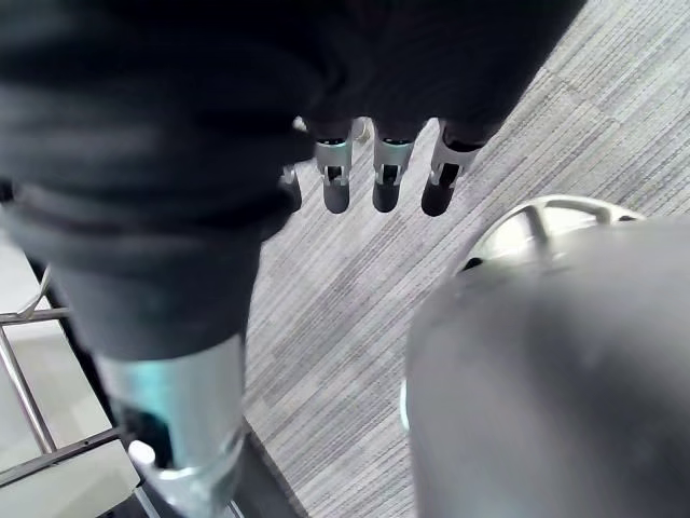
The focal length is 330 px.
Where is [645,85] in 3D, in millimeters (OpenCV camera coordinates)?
(435, -261, 451)

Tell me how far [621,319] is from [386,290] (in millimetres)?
490

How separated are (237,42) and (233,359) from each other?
6.0 centimetres

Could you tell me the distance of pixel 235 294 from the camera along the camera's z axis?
66 millimetres

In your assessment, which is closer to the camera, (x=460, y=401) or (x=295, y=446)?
(x=460, y=401)

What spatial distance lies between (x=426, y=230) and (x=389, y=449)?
43.0cm

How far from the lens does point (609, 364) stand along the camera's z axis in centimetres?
13.2

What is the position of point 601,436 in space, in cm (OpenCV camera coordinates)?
(9.4, 5.8, 11.6)

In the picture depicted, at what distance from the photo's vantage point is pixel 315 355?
2.312ft

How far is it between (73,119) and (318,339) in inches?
26.68

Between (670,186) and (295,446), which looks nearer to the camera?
(670,186)

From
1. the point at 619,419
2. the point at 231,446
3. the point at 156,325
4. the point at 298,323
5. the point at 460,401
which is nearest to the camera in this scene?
the point at 156,325

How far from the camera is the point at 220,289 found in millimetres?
63

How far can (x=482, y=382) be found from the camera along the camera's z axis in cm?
16.6

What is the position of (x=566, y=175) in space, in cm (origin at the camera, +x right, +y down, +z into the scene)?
(35.1, -14.6, 49.8)

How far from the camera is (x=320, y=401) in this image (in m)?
0.705

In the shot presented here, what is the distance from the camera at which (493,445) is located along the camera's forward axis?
0.456ft

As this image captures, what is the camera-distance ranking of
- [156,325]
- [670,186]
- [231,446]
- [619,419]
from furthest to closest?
[670,186], [619,419], [231,446], [156,325]

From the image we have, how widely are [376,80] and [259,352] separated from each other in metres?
0.757

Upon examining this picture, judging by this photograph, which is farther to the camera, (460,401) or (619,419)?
(460,401)

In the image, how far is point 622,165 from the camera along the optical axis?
0.468m

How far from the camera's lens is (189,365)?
0.068m

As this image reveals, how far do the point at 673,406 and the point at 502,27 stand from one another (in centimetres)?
13.5
